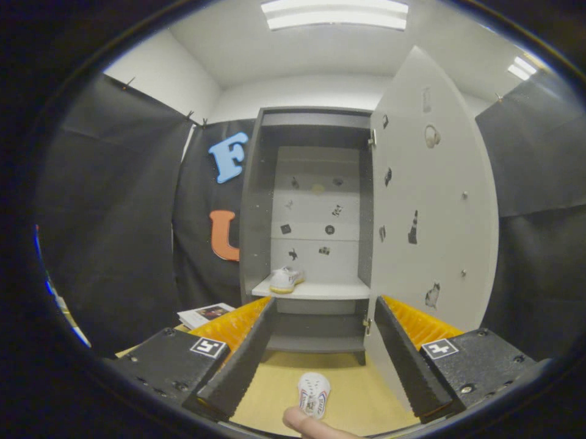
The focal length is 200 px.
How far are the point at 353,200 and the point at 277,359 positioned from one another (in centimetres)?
75.5

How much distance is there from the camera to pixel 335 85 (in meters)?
1.305

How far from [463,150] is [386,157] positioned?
28.0 centimetres

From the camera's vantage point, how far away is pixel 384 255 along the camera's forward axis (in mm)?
404

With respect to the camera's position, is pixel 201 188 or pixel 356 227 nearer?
pixel 356 227

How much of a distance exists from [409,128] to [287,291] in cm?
52.5

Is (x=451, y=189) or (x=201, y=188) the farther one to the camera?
(x=201, y=188)

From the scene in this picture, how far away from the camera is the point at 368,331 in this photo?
17.27 inches

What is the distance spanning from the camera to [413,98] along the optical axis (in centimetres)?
24.0

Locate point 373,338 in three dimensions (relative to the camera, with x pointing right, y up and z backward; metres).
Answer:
(0.195, -0.359, -0.389)

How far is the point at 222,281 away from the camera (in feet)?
3.240

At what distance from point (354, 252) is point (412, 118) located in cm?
59.4

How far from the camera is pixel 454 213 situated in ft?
0.581

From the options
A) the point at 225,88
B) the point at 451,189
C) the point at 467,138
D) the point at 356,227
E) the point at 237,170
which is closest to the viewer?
the point at 467,138

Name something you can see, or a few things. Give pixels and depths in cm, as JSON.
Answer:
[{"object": "booklet", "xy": [206, 314], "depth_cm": 67.6}, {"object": "grey shoe cabinet", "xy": [254, 202], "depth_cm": 58.7}]

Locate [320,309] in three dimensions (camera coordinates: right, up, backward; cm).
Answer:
(9.8, -41.3, -70.4)

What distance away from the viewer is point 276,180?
0.788 m

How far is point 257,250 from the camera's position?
0.604 metres
